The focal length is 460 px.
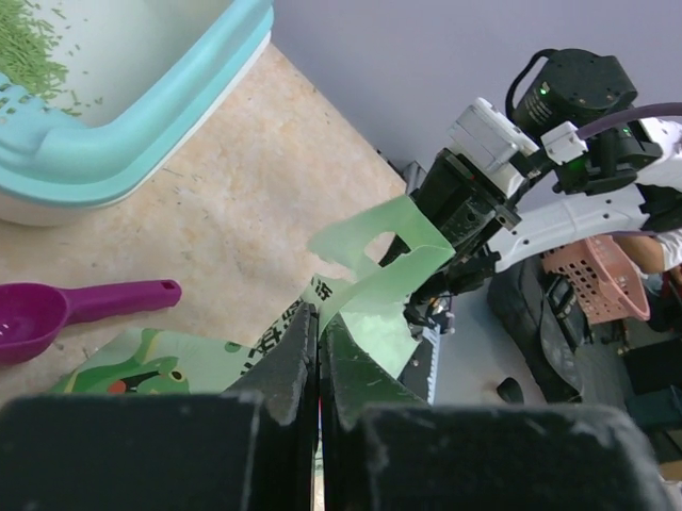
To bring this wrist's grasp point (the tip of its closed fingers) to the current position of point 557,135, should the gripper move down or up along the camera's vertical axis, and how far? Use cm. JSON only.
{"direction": "up", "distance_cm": 9.3}

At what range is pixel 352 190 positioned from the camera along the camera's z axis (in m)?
0.75

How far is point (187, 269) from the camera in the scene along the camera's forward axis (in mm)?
469

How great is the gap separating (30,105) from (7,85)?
0.02 metres

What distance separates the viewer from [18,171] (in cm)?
28.3

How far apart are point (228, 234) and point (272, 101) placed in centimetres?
27.0

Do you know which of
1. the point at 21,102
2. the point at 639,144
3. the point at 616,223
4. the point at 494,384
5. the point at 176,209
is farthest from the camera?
the point at 494,384

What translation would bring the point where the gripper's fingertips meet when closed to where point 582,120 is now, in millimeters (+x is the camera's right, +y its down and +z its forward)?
(178, -115, 184)

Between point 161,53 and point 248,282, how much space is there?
31.2 centimetres

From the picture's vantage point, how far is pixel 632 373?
401.1 cm

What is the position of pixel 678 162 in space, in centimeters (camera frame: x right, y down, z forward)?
(33.0, -9.1, 46.2)

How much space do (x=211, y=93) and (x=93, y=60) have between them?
15.5cm

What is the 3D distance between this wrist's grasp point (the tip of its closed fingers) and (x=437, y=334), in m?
0.62

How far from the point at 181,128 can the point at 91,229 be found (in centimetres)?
12.7

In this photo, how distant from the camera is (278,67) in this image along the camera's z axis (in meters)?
0.74

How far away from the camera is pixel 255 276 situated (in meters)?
0.53

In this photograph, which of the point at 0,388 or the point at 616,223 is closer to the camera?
the point at 0,388

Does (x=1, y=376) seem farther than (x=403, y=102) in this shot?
No

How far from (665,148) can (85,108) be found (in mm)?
567

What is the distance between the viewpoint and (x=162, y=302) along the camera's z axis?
0.41 metres

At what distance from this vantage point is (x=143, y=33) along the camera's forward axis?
0.56 meters

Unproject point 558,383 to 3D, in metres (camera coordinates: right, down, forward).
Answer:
(0.404, 0.239, 0.869)

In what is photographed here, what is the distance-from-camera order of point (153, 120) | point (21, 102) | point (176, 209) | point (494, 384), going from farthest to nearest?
point (494, 384)
point (176, 209)
point (153, 120)
point (21, 102)

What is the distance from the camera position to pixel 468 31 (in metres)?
0.75

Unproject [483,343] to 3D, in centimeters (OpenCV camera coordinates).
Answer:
(25.2, 15.7, 83.1)

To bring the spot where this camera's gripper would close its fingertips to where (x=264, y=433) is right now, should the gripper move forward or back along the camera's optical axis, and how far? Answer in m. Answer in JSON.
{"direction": "back", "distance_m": 0.112}

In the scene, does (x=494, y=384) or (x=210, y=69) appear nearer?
(x=210, y=69)
